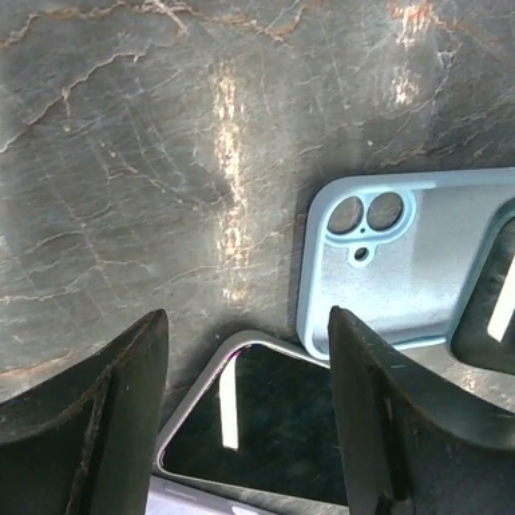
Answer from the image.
If someone blew on the blue case at (399,276) from the side facing away from the middle of the photo, which way would it drift in the image, left or right?
a) right
b) left
Answer: b
Could the gripper sweep through the whole right half of the photo and hit the part of the blue case at (399,276)?
a) yes
b) no
Answer: a
